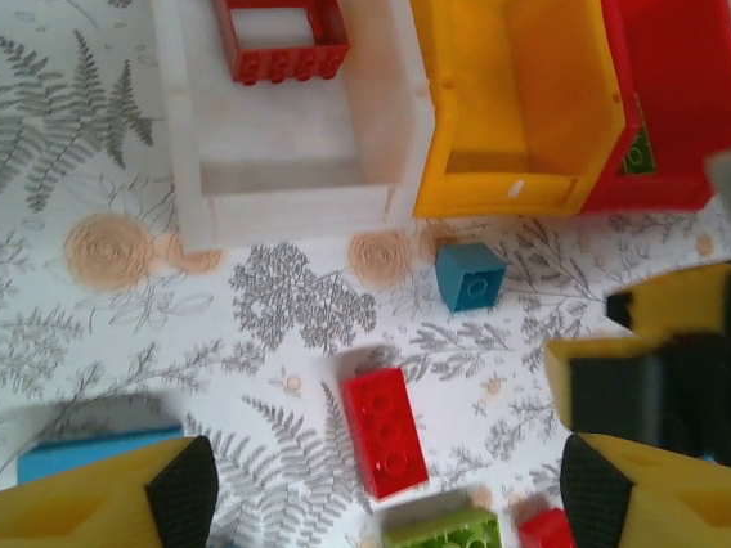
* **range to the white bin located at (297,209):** 9.9 inches
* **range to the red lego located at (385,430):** 10.5 inches
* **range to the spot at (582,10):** 11.7 inches
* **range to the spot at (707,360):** 6.4 inches
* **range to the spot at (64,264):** 9.8 inches
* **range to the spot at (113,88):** 10.6 inches
